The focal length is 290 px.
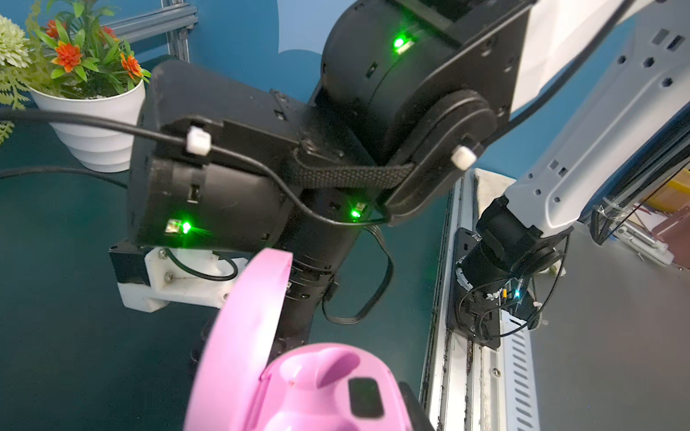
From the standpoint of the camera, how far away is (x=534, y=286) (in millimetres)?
471

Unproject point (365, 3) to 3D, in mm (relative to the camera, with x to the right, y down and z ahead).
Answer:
(8, -84, 134)

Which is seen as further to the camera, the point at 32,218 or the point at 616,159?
the point at 32,218

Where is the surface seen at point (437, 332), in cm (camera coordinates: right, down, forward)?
(12.0, 14.6, 39.4)

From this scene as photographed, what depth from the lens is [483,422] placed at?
0.334 metres

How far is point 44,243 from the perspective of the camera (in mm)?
320

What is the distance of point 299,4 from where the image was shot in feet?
1.993

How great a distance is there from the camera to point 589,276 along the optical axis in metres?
0.559

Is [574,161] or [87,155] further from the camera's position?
[87,155]

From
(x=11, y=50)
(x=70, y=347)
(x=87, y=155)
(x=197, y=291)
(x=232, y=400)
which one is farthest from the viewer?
(x=87, y=155)

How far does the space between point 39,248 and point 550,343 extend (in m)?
0.674

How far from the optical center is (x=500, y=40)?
0.115 meters

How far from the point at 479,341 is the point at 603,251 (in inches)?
16.45

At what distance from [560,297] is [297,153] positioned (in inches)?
21.71

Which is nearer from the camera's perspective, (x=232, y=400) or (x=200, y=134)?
(x=232, y=400)

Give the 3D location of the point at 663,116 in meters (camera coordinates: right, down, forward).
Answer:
(0.237, -0.069, 0.250)

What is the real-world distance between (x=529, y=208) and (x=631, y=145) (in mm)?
91

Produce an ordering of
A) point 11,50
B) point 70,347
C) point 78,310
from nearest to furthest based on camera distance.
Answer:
point 70,347 → point 78,310 → point 11,50

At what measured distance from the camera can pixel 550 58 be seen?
5.36 inches

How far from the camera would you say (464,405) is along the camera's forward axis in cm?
34.1

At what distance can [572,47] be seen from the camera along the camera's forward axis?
0.459 ft

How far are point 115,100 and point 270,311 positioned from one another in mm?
413

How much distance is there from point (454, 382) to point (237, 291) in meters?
0.368
